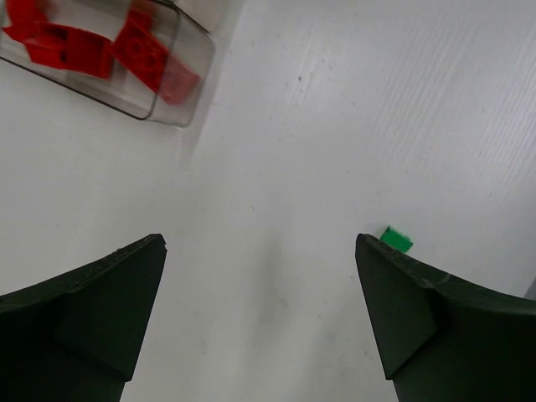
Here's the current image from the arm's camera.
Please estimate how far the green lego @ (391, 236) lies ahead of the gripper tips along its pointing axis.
2 inches
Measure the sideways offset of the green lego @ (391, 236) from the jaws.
right 4 inches
